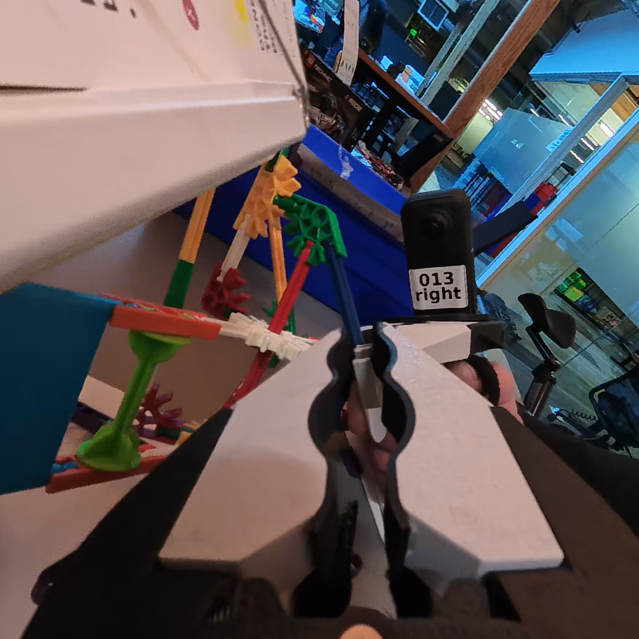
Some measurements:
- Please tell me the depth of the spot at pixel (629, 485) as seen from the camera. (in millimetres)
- That's 317 millimetres.
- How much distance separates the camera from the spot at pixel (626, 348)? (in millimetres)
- Estimated at 3137 millimetres.
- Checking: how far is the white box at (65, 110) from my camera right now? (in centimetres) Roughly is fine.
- Looks like 4 centimetres.
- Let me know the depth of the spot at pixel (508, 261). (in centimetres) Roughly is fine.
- Roughly 409 centimetres from the viewpoint.
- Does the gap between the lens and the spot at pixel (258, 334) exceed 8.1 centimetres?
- yes
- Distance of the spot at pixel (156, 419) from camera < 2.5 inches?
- no
